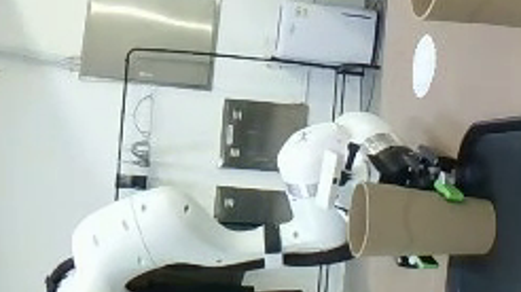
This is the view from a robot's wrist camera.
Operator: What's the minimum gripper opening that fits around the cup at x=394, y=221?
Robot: Approximately 7.1 centimetres.
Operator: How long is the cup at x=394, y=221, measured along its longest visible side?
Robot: Approximately 16.8 centimetres.
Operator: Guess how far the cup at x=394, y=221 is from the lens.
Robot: Approximately 82.4 centimetres.
